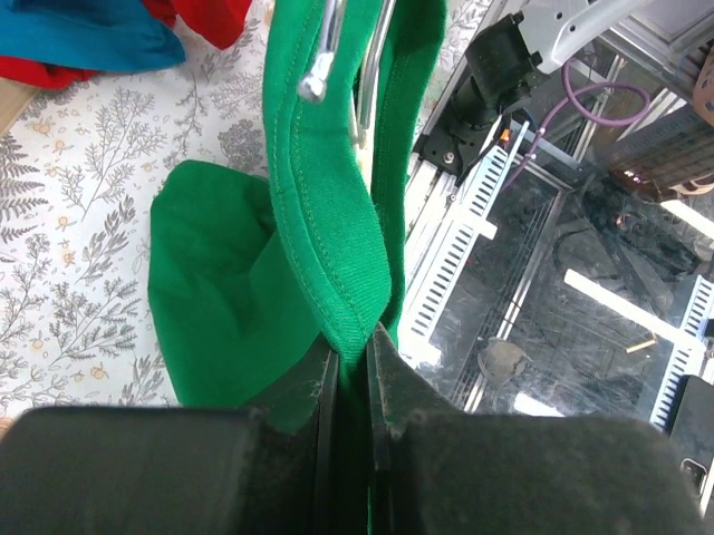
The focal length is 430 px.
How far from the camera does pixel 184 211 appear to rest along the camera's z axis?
48.7 centimetres

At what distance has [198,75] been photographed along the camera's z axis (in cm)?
53.1

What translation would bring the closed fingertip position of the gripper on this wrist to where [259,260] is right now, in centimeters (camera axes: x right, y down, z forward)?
(-11.0, -3.3, 34.3)

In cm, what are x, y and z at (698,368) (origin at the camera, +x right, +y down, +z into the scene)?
(49.8, 14.0, 62.9)

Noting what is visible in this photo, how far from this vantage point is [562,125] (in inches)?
25.04

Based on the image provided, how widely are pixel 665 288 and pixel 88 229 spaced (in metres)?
0.78

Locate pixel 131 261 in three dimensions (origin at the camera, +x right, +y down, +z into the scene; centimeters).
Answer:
(-25.9, -1.4, 48.7)

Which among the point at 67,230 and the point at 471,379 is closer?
the point at 67,230

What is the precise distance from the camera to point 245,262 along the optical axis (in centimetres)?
50.0

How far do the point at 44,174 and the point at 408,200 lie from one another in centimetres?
42.7

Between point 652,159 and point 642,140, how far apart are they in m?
0.03

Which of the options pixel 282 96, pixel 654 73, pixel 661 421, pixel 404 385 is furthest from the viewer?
pixel 654 73

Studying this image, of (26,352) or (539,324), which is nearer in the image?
(26,352)

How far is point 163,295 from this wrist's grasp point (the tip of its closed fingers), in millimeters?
373

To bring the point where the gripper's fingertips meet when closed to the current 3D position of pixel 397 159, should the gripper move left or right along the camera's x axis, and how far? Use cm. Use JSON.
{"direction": "right", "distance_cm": 2.0}

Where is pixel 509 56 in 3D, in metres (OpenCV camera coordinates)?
(0.157, -0.228, 0.452)

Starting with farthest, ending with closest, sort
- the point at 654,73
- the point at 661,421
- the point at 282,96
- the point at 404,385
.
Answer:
1. the point at 654,73
2. the point at 661,421
3. the point at 282,96
4. the point at 404,385

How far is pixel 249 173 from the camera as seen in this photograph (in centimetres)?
52.8

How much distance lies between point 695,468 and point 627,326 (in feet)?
0.69

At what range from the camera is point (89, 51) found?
47.0 cm

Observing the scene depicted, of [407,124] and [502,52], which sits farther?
[502,52]

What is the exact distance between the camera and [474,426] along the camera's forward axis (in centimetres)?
3.4

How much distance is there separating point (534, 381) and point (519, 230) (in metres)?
0.20

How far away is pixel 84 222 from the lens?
48.2 cm

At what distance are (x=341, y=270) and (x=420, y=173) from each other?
1.576 feet

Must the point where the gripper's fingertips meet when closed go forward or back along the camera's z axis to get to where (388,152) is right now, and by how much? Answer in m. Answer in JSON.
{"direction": "forward", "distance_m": 0.035}

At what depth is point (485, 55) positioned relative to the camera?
0.47 metres
